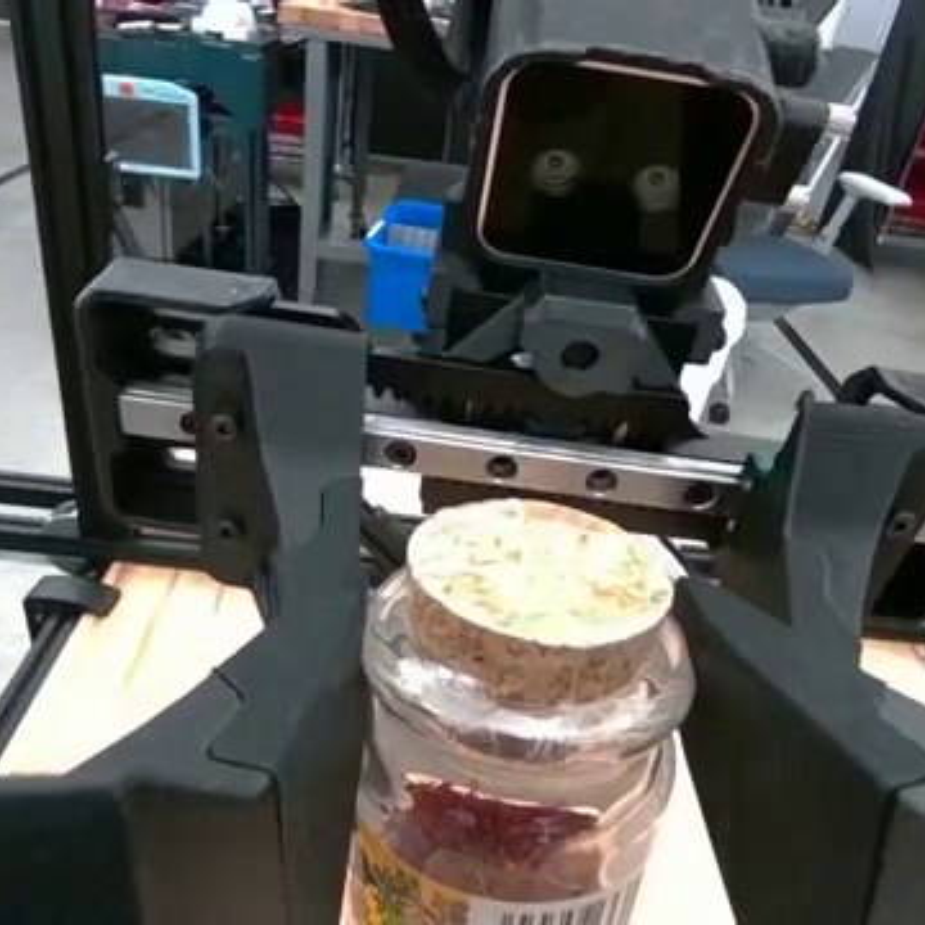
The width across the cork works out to 2.7 centimeters.
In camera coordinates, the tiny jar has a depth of 8.3 centimeters.
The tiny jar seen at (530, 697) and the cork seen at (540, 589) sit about 1.1 centimeters from each other.
